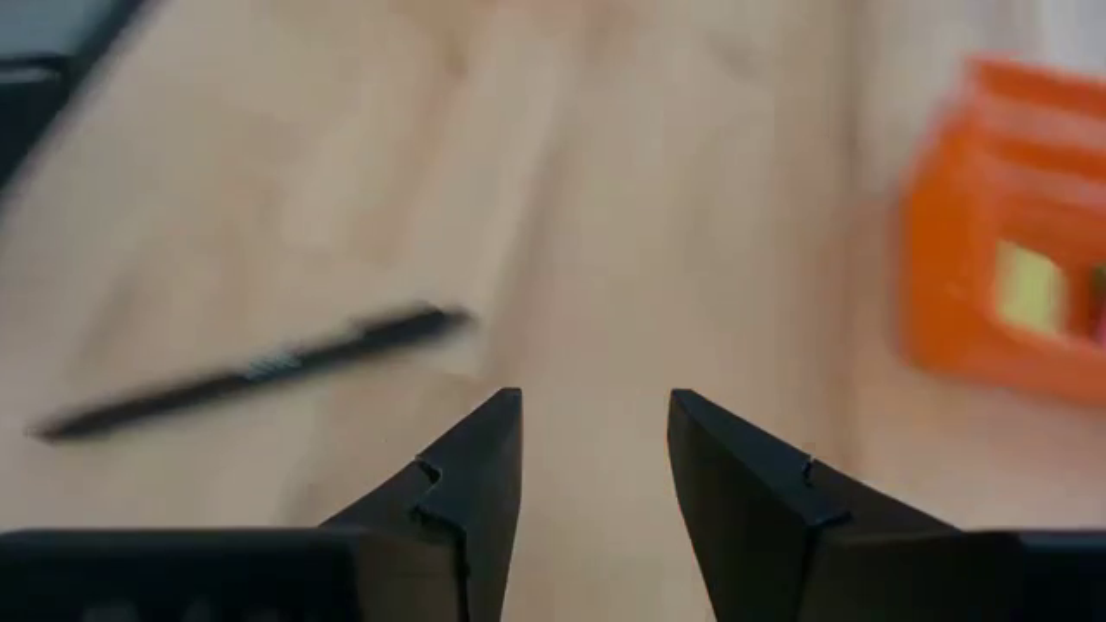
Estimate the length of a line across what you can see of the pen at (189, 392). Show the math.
Physical size ≈ 14.3 cm
Edges: (40, 438), (462, 311)
Apparent size = √((462 - 40)² + (438 - 311)²) = 441 px
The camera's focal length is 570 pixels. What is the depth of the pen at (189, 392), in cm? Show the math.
Depth = focal length × physical size / apparent size = 570 × 14.3 / 441 = 18.5 cm
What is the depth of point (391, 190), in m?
0.227
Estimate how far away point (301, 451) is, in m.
0.187
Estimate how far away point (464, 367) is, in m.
0.201
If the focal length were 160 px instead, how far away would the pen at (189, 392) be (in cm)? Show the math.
Depth = focal length × physical size / apparent size = 160 × 14.3 / 441 = 5.2 cm
